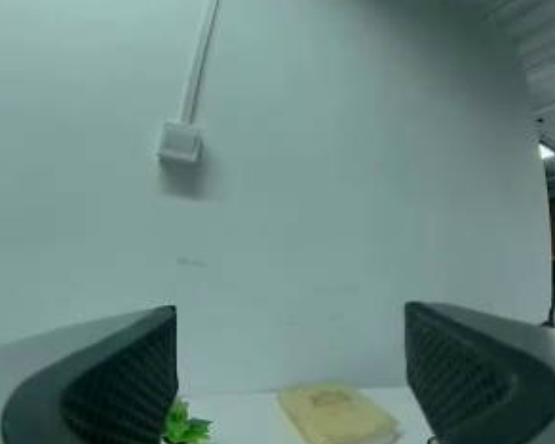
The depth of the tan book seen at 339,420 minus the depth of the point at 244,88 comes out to -20.5 cm.
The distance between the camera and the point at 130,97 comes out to 62.1 cm.
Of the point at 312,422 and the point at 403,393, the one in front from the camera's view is the point at 312,422.
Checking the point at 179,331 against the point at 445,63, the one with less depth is the point at 179,331.
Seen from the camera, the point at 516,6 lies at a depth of 110.8 cm.
